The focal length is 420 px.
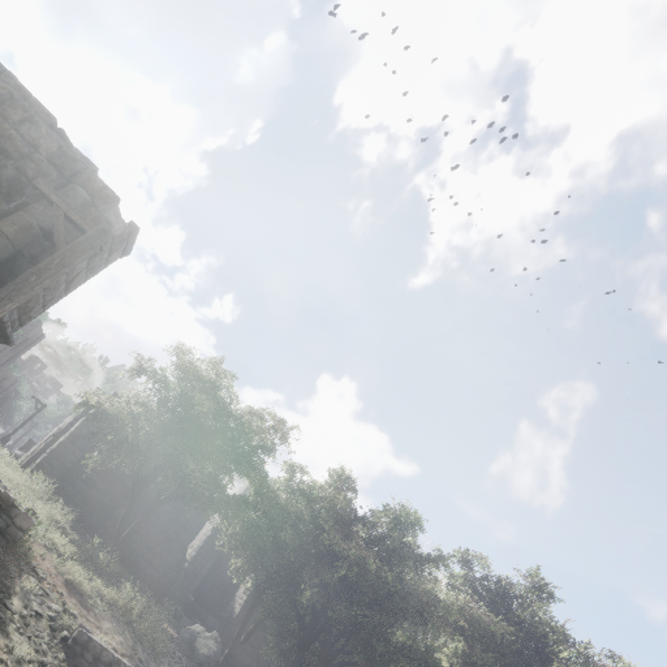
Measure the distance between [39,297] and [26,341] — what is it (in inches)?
2342

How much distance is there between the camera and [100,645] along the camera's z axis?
24.0 ft

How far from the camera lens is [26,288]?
20.8 ft

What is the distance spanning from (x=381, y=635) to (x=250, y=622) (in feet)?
56.4

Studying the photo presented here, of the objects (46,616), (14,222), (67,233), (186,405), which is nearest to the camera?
(46,616)

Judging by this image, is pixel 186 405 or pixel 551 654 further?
pixel 551 654

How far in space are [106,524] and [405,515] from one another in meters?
16.4

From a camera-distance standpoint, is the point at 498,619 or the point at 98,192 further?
the point at 498,619

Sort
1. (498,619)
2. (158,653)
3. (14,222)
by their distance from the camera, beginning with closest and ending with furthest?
(14,222) < (158,653) < (498,619)

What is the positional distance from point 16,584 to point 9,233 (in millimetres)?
6421

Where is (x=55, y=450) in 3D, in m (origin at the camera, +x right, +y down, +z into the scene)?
(-14.36, 5.96, 20.95)

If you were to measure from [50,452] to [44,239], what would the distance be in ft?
55.9

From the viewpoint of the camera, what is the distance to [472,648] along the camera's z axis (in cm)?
2042

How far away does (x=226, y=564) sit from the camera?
3056 centimetres

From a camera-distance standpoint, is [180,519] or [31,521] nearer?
[31,521]

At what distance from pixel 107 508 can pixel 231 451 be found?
33.5ft

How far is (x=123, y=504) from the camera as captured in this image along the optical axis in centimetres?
2246

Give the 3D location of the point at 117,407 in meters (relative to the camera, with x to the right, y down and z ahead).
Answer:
(-8.60, 2.90, 16.23)

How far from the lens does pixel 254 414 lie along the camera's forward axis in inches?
833

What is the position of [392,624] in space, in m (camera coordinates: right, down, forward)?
(1.83, 9.26, 13.70)

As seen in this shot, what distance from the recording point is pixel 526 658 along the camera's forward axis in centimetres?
2080

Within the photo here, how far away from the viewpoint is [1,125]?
8.46 metres

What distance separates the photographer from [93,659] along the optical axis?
23.5 ft
